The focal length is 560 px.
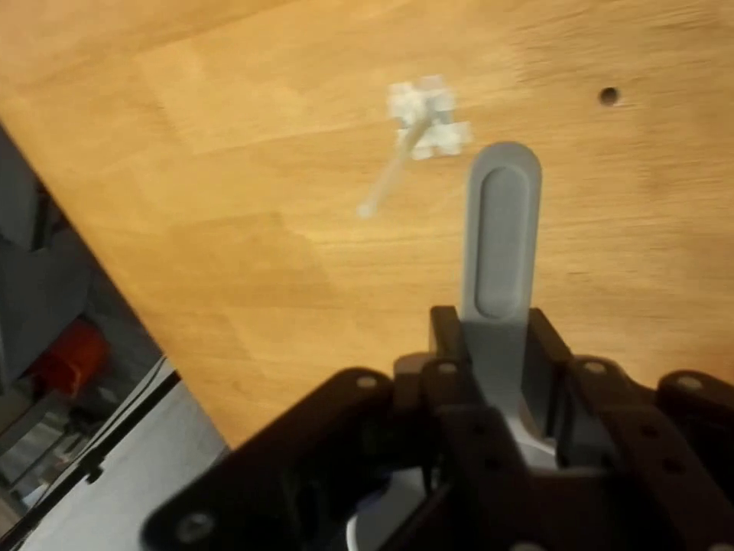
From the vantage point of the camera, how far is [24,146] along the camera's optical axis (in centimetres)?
54.0

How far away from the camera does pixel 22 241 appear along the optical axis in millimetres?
1482

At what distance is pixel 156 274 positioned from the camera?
0.574m

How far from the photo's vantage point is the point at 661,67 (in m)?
0.255

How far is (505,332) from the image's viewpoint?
0.491 ft

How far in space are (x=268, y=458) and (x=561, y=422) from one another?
7.6 cm

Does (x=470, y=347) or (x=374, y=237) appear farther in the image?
(x=374, y=237)

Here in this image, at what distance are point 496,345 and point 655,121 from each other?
18.4 centimetres

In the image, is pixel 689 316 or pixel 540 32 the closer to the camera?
pixel 540 32

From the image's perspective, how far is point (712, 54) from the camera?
0.794 feet

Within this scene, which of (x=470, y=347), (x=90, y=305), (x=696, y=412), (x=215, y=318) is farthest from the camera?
(x=90, y=305)

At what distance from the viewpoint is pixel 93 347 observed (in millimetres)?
2572

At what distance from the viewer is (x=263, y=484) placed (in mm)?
90

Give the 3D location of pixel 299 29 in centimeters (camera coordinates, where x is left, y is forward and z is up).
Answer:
(3.9, 32.8, 14.3)

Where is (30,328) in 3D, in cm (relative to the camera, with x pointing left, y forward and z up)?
(118.3, 201.2, -18.7)

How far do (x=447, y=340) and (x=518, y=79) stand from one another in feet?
0.641

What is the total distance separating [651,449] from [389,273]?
33.1cm

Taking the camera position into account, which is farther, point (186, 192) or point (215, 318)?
point (215, 318)

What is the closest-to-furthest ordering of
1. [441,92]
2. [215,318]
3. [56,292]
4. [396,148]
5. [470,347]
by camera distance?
[470,347], [441,92], [396,148], [215,318], [56,292]

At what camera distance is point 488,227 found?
144 millimetres

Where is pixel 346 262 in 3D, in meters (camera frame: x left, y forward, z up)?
(0.015, 0.434, 0.010)

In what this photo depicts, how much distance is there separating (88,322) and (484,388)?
276.5 cm

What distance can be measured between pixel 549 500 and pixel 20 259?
1849 mm
